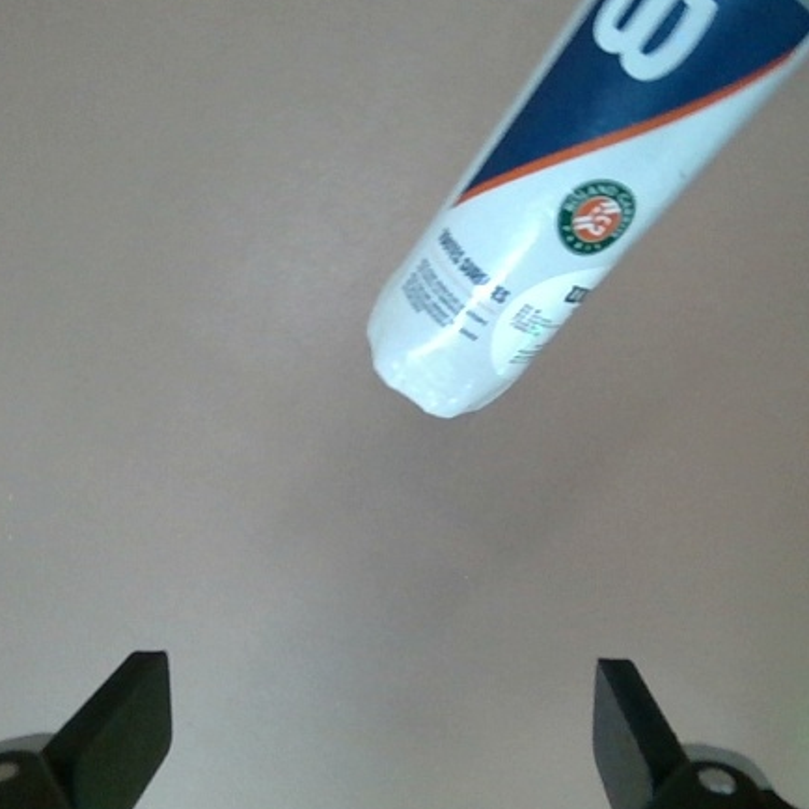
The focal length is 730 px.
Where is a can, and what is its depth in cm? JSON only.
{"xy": [666, 60], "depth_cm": 22.8}
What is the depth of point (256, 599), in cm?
53.8
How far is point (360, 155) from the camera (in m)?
0.342
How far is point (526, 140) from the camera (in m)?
0.261
